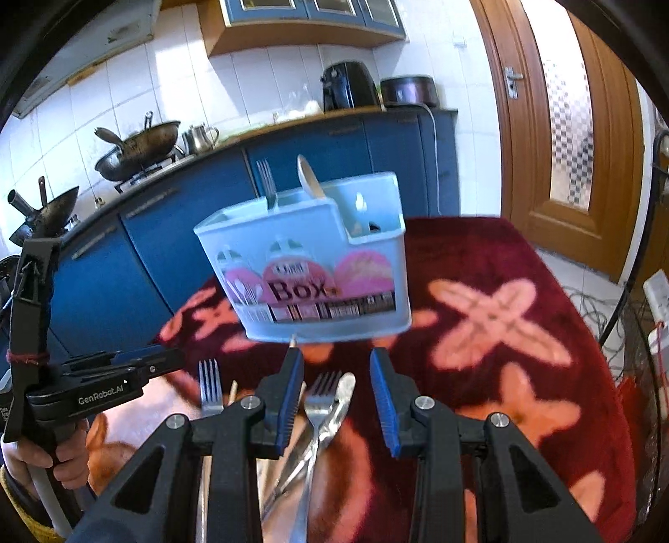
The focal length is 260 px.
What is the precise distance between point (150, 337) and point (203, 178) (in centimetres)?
47.6

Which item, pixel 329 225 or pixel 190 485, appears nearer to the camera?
pixel 190 485

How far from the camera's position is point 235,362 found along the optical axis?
0.252 m

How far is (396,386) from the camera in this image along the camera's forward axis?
0.090m

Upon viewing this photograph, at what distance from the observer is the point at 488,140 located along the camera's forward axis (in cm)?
107.5

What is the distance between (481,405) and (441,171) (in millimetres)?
1376

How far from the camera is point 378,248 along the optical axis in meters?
0.201

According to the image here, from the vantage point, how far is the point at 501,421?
0.063 meters

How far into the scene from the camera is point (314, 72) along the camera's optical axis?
3.422 feet

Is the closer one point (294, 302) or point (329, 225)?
point (329, 225)

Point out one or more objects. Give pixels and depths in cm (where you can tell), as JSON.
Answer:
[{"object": "spoon", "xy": [341, 401], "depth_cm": 18.8}, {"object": "table cloth", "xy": [502, 318], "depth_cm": 22.2}, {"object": "wooden door", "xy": [577, 117]}]

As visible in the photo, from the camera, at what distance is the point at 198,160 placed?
0.522 meters

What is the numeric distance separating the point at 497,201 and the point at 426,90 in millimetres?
766

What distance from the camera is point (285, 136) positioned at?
25.91 inches

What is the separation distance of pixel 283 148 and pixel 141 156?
1.490ft

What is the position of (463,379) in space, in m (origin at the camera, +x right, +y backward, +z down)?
(0.103, -0.180, 0.072)

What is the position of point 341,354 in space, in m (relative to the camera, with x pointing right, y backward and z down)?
(0.006, -0.236, 0.061)

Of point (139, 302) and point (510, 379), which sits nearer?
point (510, 379)
